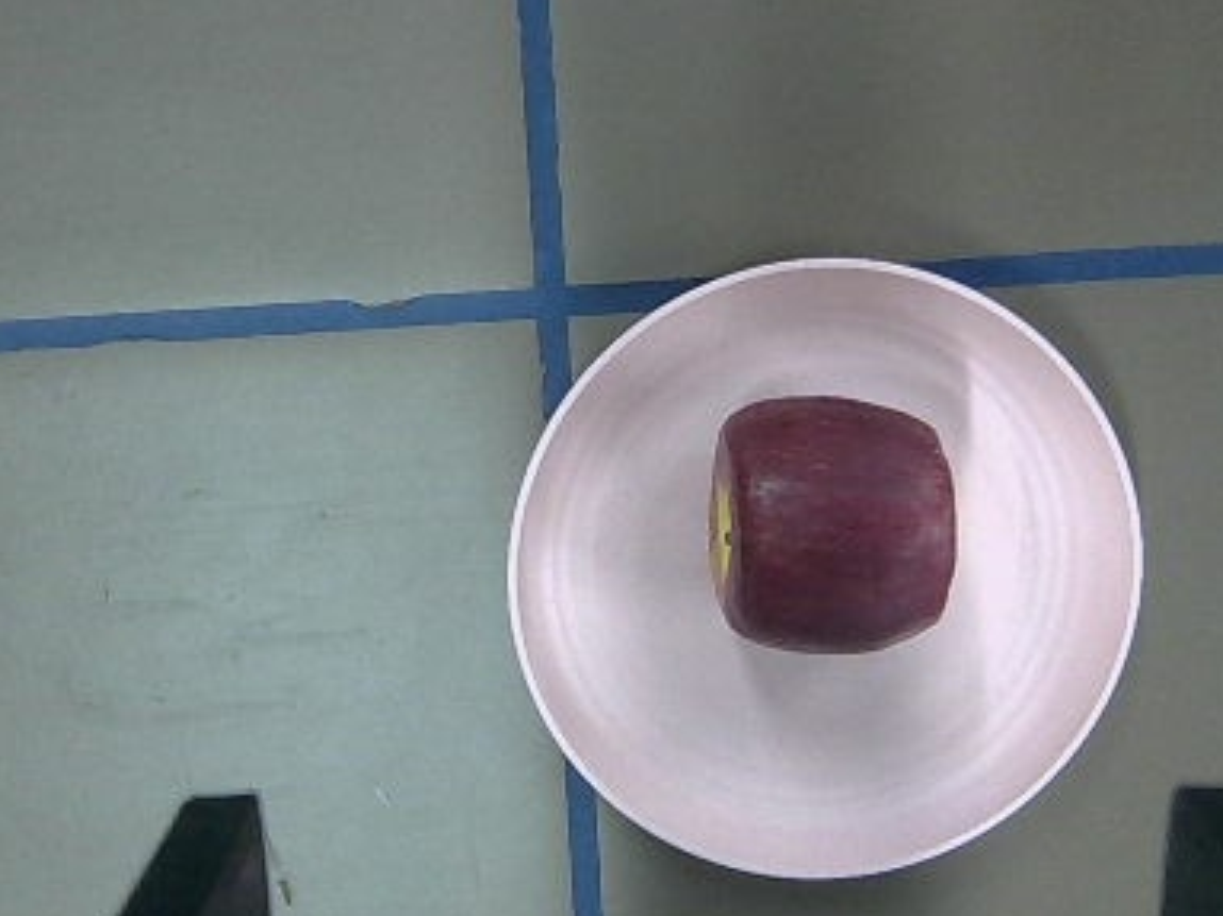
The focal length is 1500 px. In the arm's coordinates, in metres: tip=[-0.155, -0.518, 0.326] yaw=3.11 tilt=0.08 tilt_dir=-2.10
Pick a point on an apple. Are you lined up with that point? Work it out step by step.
Apple: pixel (828, 521)
Going straight down, the gripper lands at: (628, 453)
Error right in the picture ≈ 0.052 m
Error up in the picture ≈ -0.010 m
Picture right, in the arm's axes = (cos(yaw), sin(yaw)) = (cos(3.11), sin(3.11)) = (-1.000, 0.032)
Picture up, in the arm's axes = (-sin(yaw), cos(yaw)) = (-0.032, -1.000)
Move = error right × picture right + error up × picture up = 0.052 × (-1.000, 0.032) + (-0.010) × (-0.032, -1.000) = (-0.052, 0.012) m
Target = tip + move = (-0.155, -0.518) + (-0.052, 0.012) = (-0.207, -0.506) m
Distance to move = √((-0.052)² + 0.012²) = 0.053 m
Lined up (within 0.02 m)? 0.053 ≥ 0.02, so no
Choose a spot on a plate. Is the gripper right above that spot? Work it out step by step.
Plate: pixel (764, 761)
Going straight down, the gripper lands at: (628, 453)
Error right in the picture ≈ 0.043 m
Error up in the picture ≈ -0.104 m
Picture right, in the arm's axes = (cos(yaw), sin(yaw)) = (cos(3.11), sin(3.11)) = (-1.000, 0.032)
Picture up, in the arm's axes = (-sin(yaw), cos(yaw)) = (-0.032, -1.000)
Move = error right × picture right + error up × picture up = 0.043 × (-1.000, 0.032) + (-0.104) × (-0.032, -1.000) = (-0.040, 0.105) m
Target = tip + move = (-0.155, -0.518) + (-0.040, 0.105) = (-0.195, -0.413) m
Distance to move = √((-0.040)² + 0.105²) = 0.112 m
Lined up (within 0.02 m)? 0.112 ≥ 0.02, so no
